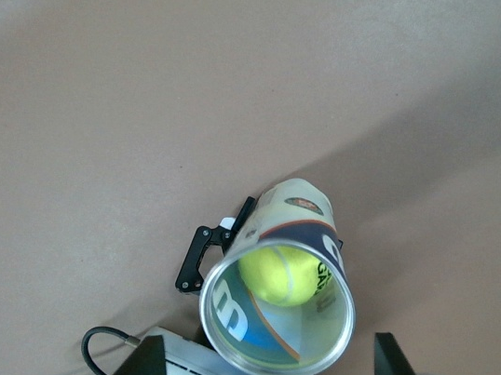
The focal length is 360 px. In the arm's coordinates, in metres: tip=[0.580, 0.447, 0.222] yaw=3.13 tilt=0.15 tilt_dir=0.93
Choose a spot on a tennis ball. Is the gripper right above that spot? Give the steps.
Tennis ball: at (281, 274)
Where the gripper would land: (287, 271)
Gap right in the image ≈ -0.004 m
Gap up in the image ≈ -0.002 m
Image right, in the arm's axes = (cos(yaw), sin(yaw)) = (cos(3.13), sin(3.13)) = (-1.000, 0.012)
Image up, in the arm's axes = (-sin(yaw), cos(yaw)) = (-0.012, -1.000)
Move = gap right × image right + gap up × image up = -0.004 × (-1.000, 0.012) + (-0.002) × (-0.012, -1.000) = (0.004, 0.002) m
Target = tip + move = (0.580, 0.447) + (0.004, 0.002) = (0.584, 0.449) m
Length of the move = √(0.004² + 0.002²) = 0.004 m
Lined up (within 0.02 m)? 0.004 < 0.02, so yes
